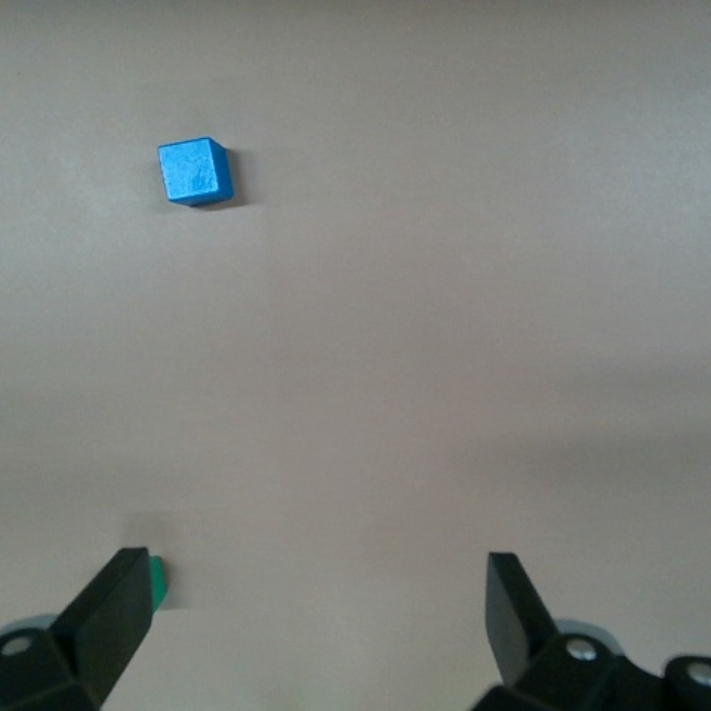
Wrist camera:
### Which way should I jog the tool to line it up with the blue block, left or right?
left

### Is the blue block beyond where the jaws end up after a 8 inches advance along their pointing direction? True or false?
True.

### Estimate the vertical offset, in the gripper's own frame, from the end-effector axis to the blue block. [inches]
Estimate: 7.3 inches up.

